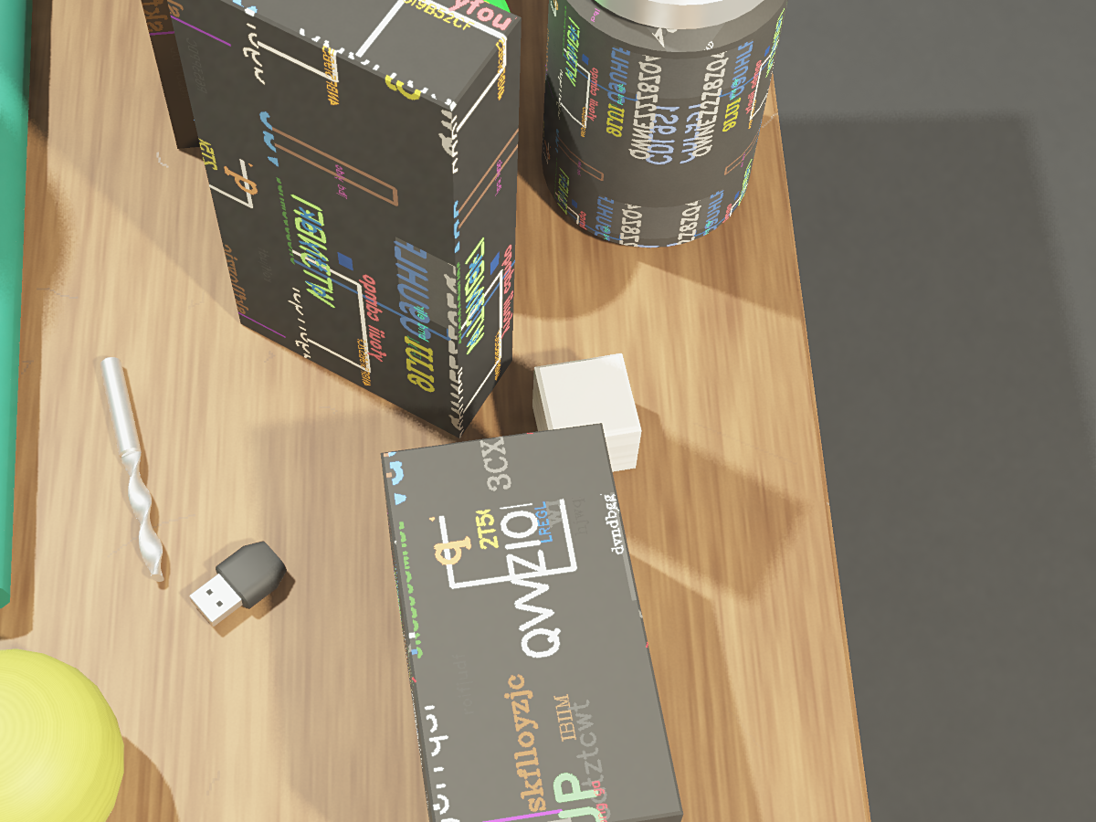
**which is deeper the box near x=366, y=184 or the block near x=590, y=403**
the block

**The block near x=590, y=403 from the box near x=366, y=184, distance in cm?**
~12.0 centimetres

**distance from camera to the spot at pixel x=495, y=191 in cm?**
~52.6 centimetres

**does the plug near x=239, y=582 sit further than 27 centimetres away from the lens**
yes

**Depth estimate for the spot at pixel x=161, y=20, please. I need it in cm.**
~61.1 centimetres

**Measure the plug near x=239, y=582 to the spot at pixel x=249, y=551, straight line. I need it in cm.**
~1.1 centimetres

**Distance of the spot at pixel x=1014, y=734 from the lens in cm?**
~124.4 centimetres

